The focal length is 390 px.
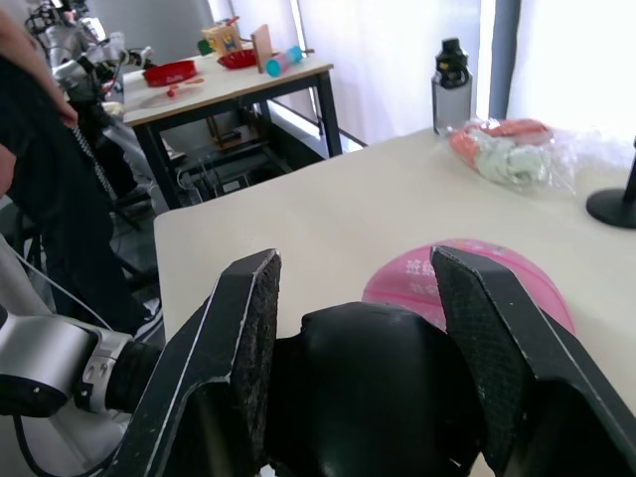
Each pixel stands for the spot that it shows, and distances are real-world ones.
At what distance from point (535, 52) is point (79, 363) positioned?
98.9cm

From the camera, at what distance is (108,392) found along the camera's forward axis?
12.69 inches

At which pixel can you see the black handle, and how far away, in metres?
(368, 389), 0.069 metres

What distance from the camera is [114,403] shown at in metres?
0.326

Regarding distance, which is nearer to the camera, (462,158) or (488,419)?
(488,419)

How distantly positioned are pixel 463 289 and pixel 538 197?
62.3cm

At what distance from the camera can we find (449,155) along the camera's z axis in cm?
78.0

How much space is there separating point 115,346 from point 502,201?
0.571 meters

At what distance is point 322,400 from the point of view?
0.070 m

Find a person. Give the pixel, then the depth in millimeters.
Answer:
(35, 149), 1048 millimeters

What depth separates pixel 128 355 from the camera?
33.5 centimetres

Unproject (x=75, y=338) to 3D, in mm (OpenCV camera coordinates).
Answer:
(-212, 91, 335)

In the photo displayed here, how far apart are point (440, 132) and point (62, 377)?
79.7 cm

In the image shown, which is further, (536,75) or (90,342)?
(536,75)

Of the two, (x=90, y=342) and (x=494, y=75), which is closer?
(x=90, y=342)

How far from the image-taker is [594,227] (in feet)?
1.746

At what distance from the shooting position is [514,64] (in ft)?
2.940

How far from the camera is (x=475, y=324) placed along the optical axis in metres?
0.073

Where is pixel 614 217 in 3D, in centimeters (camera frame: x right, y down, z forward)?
(40.7, -2.3, 52.4)
